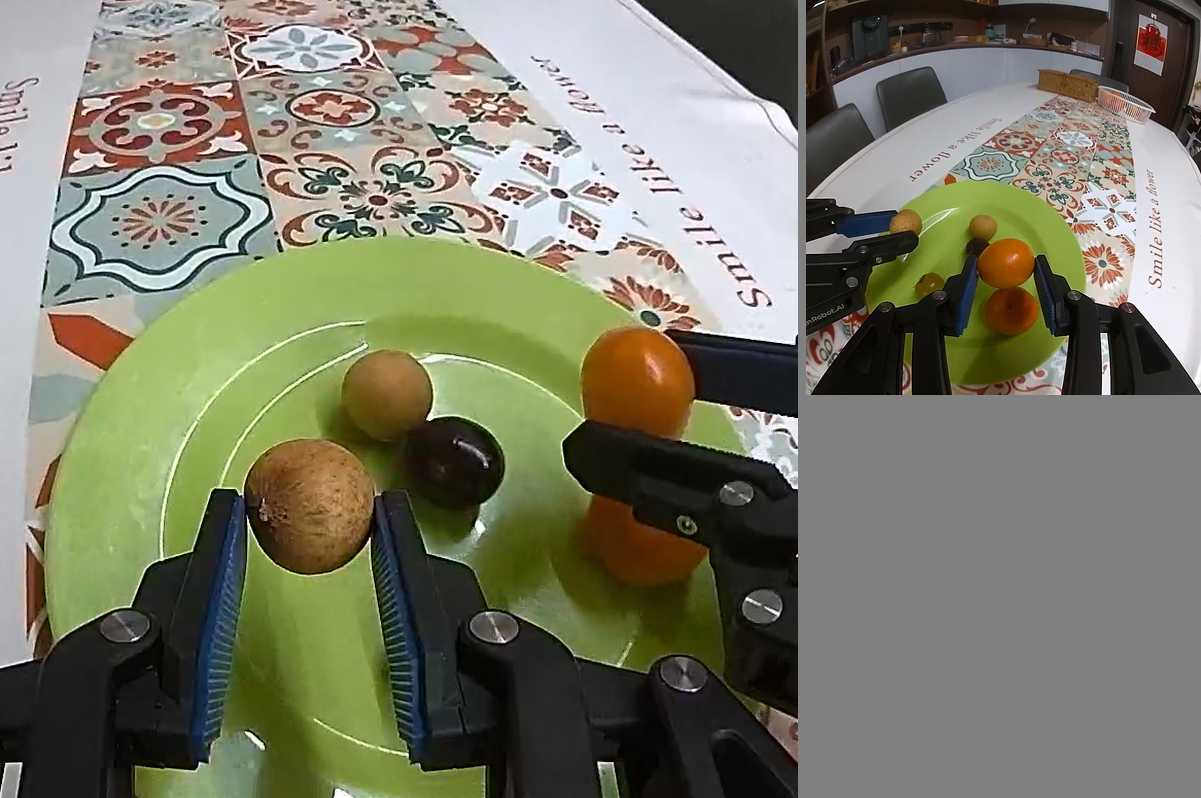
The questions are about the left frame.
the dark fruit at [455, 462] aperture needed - 3.0 centimetres
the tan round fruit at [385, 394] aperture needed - 2.7 centimetres
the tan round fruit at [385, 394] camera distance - 18.1 centimetres
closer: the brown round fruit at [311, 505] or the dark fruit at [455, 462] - the brown round fruit
